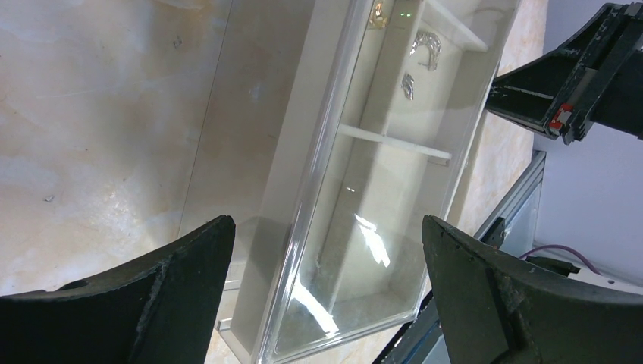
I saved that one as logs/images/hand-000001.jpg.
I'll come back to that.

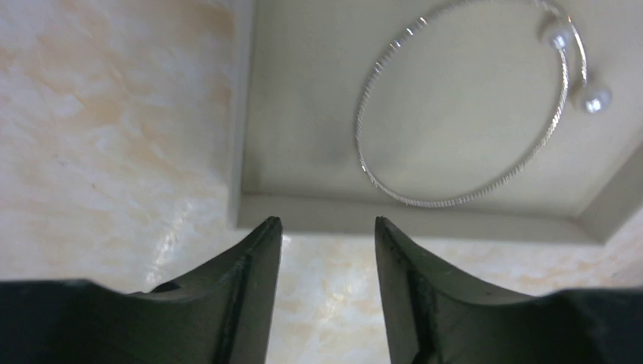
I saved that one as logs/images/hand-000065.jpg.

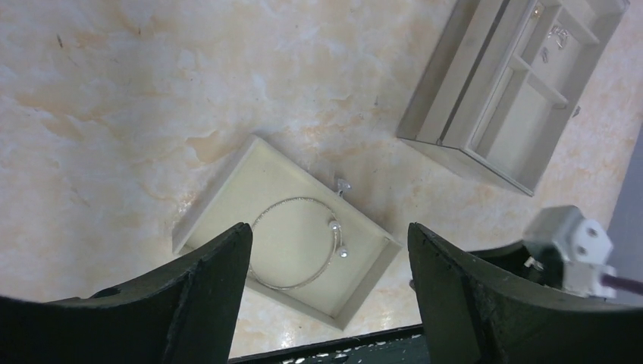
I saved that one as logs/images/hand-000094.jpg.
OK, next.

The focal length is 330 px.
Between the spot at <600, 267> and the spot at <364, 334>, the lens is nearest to the spot at <600, 267>.
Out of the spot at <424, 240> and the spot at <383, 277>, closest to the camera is the spot at <424, 240>.
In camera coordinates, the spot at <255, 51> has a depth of 30.7 cm.
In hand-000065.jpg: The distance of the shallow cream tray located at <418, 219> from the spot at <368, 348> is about 15.7 cm.
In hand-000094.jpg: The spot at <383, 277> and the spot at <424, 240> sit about 34.3 cm from each other.
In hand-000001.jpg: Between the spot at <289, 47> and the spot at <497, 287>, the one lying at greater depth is the spot at <289, 47>.
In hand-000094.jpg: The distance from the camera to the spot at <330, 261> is 39.9 cm.
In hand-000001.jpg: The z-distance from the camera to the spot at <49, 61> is 14.4 cm.
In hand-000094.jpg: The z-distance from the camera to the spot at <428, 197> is 43.9 cm.
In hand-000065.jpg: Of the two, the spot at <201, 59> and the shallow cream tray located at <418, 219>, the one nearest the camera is the spot at <201, 59>.
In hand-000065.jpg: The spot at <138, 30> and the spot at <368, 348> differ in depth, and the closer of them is the spot at <138, 30>.
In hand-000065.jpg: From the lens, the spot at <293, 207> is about 18.7 cm away.
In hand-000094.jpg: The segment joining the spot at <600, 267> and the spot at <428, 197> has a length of 23.6 cm.
